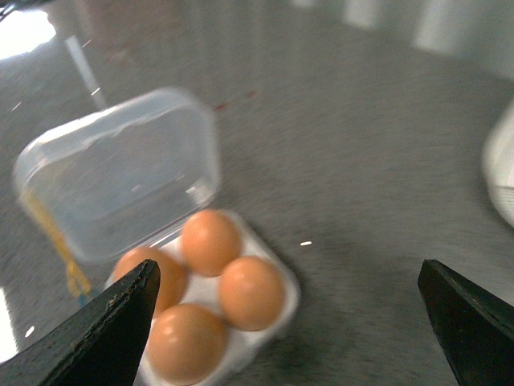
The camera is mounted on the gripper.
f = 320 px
Move the jaws to point at the box @ [265, 338]: how far each way? left 0 cm, then down 9 cm
Tell me how much farther the gripper must advance to line up with the box @ [265, 338]. roughly 4 cm
